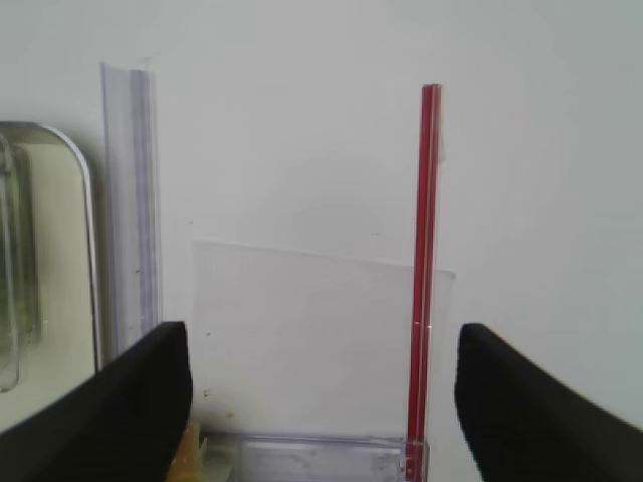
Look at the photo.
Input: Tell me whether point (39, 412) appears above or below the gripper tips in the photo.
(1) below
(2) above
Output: (1)
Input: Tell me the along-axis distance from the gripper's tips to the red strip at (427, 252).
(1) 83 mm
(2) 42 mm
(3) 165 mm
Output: (3)
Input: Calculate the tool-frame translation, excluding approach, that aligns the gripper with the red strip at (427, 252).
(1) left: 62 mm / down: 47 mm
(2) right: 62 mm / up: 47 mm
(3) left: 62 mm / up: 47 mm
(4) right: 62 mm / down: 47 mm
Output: (4)
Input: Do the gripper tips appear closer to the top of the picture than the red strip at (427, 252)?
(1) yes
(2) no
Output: (2)
